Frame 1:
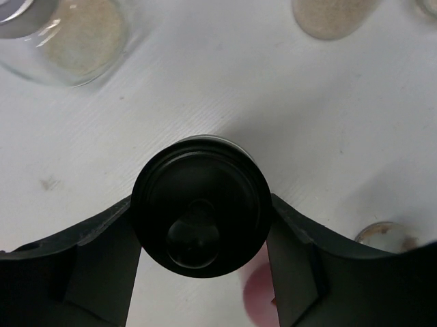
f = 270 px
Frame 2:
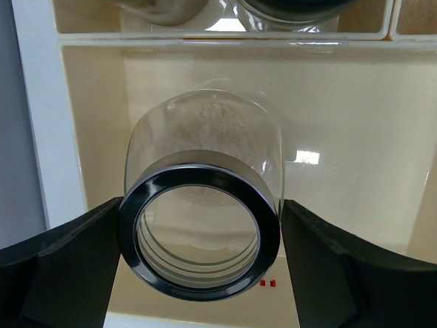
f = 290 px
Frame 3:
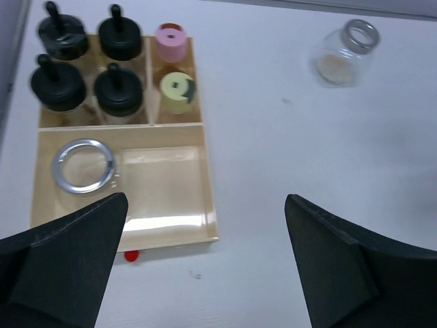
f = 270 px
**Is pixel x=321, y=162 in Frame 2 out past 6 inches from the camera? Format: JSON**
{"answer": true}

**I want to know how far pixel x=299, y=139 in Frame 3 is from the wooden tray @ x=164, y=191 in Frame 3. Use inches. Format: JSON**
{"answer_in": 10.2}

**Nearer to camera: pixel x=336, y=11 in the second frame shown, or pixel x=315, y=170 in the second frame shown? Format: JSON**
{"answer": "pixel x=336, y=11 in the second frame shown"}

